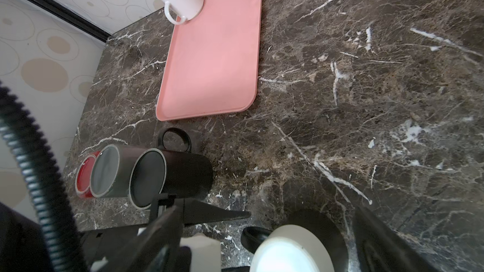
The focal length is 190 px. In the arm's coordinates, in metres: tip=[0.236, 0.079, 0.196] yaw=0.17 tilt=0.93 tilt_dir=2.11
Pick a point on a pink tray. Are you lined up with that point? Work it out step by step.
Pink tray: at (213, 54)
Spot straight below the gripper: (326, 199)
Offset right in the picture ≈ -0.215 m
Offset up in the picture ≈ 0.283 m
Picture right, in the arm's axes = (cos(yaw), sin(yaw)) = (cos(0.17), sin(0.17)) = (0.986, 0.169)
Picture up, in the arm's axes = (-sin(yaw), cos(yaw)) = (-0.169, 0.986)
Move = offset right × picture right + offset up × picture up = -0.215 × (0.986, 0.169) + 0.283 × (-0.169, 0.986) = (-0.260, 0.243) m
Goal = tip + move = (0.236, 0.079) + (-0.260, 0.243) = (-0.024, 0.322) m
Length of the move = √((-0.260)² + 0.243²) = 0.356 m
Lined up (within 0.02 m)? 0.356 ≥ 0.02, so no
